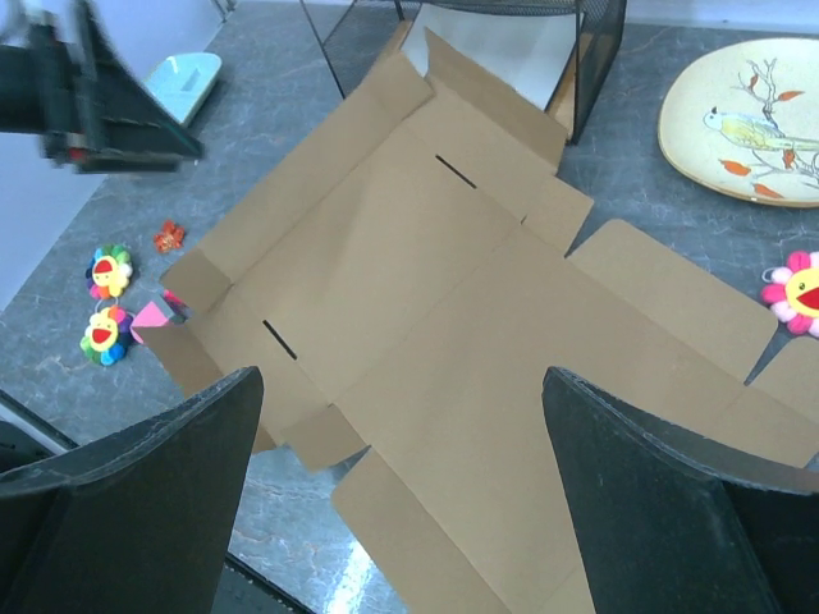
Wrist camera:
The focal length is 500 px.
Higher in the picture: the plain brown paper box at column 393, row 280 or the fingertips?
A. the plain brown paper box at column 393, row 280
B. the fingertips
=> A.
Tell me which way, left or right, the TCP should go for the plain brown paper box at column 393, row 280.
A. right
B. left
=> B.
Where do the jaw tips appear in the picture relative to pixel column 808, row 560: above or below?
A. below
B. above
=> B.
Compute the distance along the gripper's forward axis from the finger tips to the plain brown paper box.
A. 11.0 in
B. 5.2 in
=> A.
